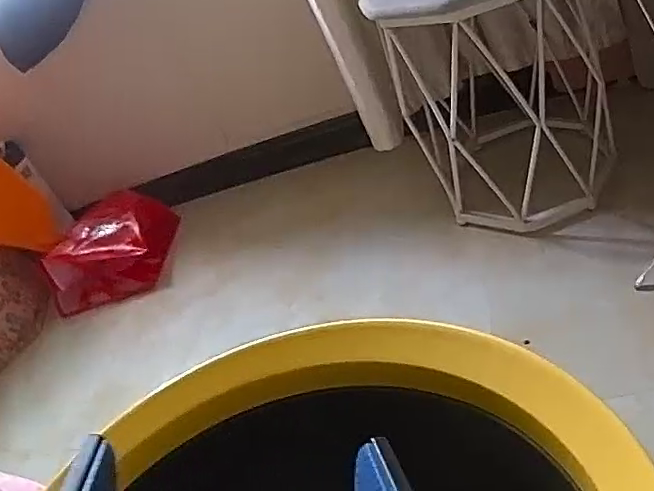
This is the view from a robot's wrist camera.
With sorted(objs, key=lambda o: -o.x), would the red bag near x=115, y=252 appear before or after a detection at the image's centre column? Answer: after
Which direction, left or right, would you tug the red bag near x=115, y=252 to get it farther from the middle of the image? Answer: left
